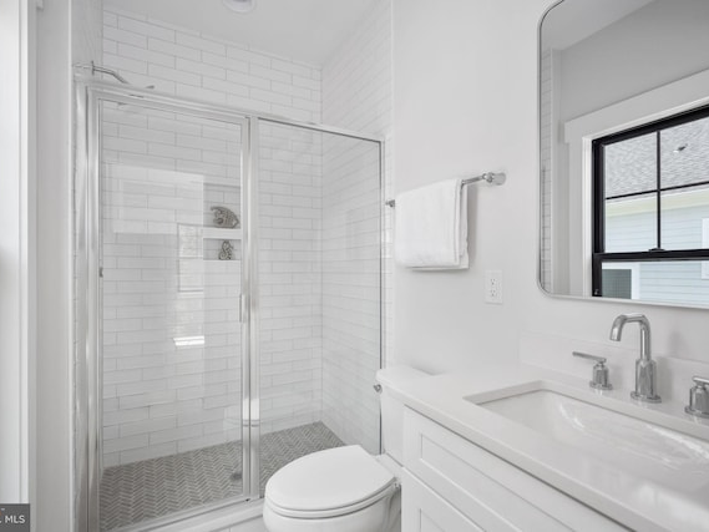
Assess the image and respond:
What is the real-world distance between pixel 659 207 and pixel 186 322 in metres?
1.78

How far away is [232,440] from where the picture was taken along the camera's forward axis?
180 centimetres

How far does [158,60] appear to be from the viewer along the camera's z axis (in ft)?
7.48

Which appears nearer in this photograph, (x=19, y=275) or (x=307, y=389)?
(x=19, y=275)

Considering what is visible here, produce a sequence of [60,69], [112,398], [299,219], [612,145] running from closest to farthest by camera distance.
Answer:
[612,145] → [60,69] → [112,398] → [299,219]

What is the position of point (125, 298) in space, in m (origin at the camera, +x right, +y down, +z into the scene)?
(-1.00, 0.14, 1.59)

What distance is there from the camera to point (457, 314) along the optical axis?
5.05 ft

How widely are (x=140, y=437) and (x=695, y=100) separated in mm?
2228

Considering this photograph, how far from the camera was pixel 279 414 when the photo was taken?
6.31 ft

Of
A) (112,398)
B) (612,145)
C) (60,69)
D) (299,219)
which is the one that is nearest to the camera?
(612,145)

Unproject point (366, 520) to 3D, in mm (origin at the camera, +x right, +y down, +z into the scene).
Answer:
(41, 868, 1279)

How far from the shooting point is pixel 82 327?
4.73 feet

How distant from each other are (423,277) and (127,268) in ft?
4.31

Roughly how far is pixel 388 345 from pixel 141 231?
53.4 inches

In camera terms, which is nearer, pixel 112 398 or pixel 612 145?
pixel 612 145

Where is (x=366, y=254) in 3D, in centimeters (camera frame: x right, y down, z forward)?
(7, -6, 215)

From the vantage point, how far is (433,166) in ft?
5.58

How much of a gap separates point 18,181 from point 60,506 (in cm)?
112

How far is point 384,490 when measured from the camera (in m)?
1.35

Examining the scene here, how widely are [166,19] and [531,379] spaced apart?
8.97ft

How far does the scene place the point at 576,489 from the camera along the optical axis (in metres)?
0.57

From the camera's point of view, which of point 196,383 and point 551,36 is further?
point 196,383

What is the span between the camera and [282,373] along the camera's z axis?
76.2 inches
